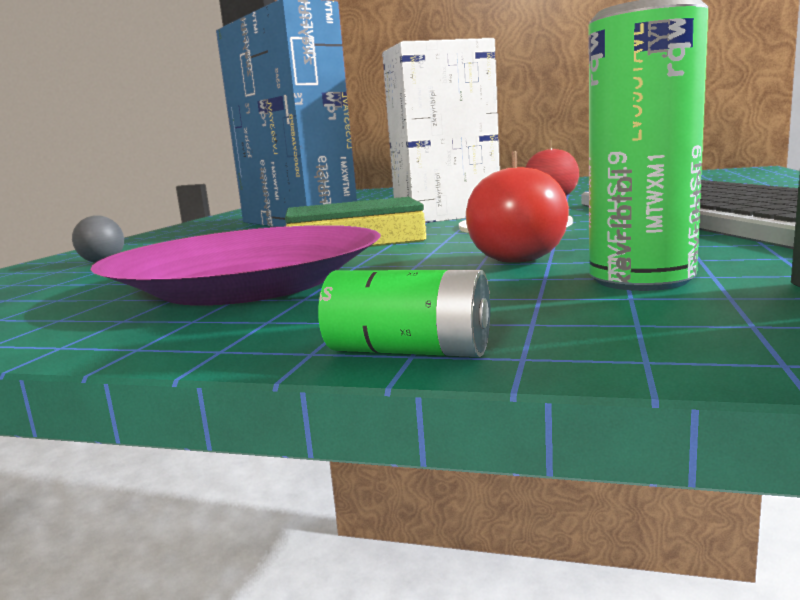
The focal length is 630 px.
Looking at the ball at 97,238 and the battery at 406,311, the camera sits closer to the battery.
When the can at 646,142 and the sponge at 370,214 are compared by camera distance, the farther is the sponge.
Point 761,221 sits 16 inches from the camera.
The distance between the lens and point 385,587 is 45 inches.
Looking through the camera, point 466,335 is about 9 inches away.
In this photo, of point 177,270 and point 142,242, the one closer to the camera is point 177,270.
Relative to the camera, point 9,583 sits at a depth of 49 inches.
